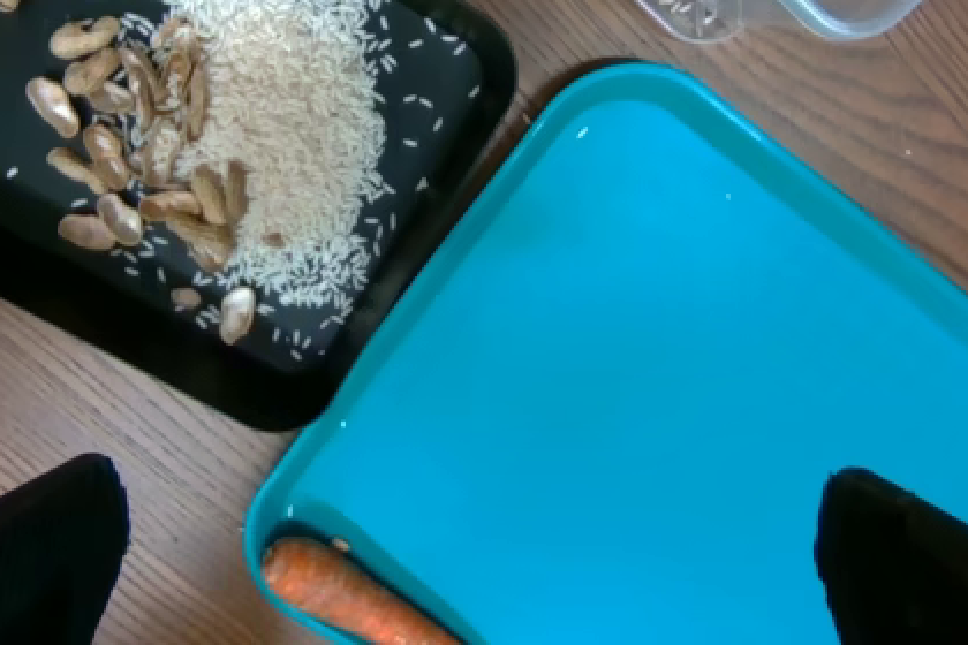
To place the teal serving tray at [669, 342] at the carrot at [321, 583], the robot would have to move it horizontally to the left in the image.
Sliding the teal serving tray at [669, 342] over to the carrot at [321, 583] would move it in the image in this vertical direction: down.
